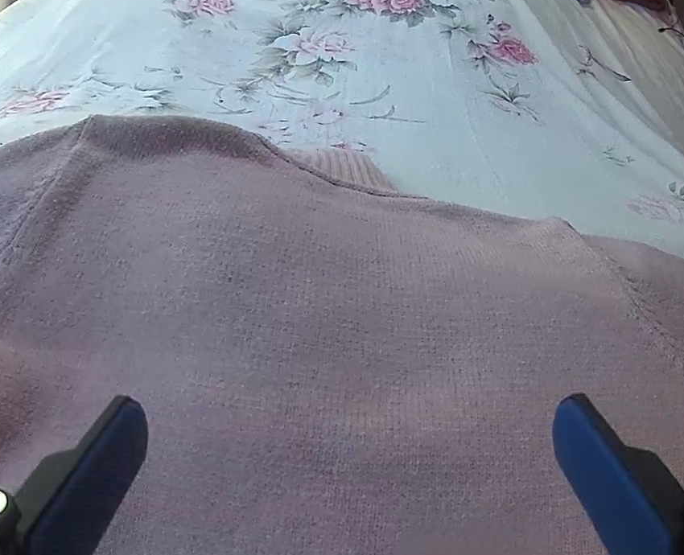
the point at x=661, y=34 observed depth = 104.5 centimetres
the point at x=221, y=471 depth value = 19.0 centimetres
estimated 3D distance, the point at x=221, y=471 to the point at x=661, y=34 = 147.7 centimetres
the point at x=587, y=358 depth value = 23.4 centimetres
